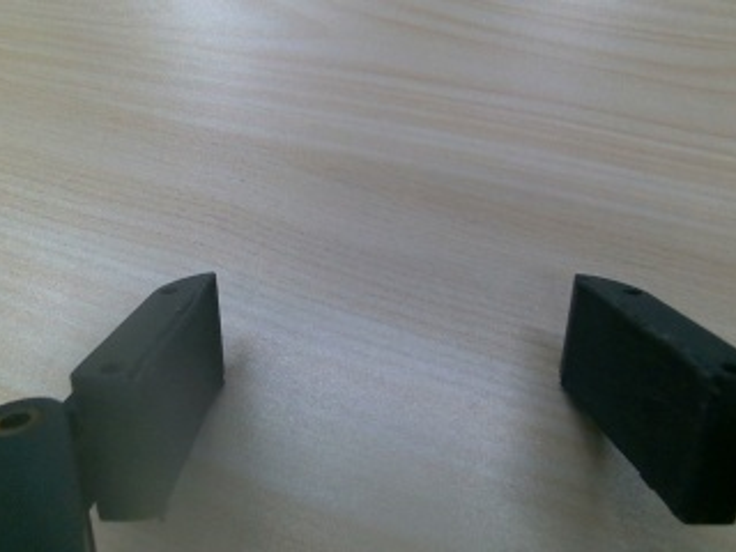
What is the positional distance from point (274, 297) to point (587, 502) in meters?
0.075

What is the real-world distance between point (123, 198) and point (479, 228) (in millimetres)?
90

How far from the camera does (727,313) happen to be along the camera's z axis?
11.4cm

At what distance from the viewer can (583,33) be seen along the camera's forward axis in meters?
0.163

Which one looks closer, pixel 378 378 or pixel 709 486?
pixel 709 486

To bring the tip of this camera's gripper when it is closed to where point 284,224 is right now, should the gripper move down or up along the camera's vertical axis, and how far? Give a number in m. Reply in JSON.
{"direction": "up", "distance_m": 0.019}

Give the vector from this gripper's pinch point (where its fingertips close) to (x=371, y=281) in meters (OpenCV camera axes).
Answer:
(-0.004, -0.005, 0.003)

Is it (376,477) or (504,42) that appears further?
(504,42)

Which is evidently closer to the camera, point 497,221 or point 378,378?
point 378,378

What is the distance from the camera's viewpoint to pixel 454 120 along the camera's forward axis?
0.142m

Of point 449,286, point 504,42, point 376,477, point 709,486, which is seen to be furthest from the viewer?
point 504,42

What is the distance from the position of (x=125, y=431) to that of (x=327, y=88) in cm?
11.5

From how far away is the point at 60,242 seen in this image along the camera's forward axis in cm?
11.8

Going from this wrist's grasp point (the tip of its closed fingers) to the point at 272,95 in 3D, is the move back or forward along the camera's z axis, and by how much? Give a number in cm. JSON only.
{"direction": "forward", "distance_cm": 3.2}

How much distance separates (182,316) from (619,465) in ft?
0.280

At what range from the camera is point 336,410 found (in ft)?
0.331

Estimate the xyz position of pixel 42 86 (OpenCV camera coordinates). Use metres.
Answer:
(-0.097, -0.057, 0.145)

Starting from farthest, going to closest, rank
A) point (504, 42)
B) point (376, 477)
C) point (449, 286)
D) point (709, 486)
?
1. point (504, 42)
2. point (449, 286)
3. point (376, 477)
4. point (709, 486)

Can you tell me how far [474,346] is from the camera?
10.9 centimetres

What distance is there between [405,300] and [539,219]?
0.041m

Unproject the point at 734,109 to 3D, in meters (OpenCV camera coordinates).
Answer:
(0.105, -0.048, 0.147)

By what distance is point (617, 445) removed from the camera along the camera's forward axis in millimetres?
77

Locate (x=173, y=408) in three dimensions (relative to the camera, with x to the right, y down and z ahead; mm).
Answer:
(-28, 19, 70)

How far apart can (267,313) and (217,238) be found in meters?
0.025

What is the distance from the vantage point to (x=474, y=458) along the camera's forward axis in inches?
3.82

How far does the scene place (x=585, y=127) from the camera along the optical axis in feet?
0.465

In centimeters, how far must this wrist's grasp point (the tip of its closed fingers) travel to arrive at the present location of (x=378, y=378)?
1.7
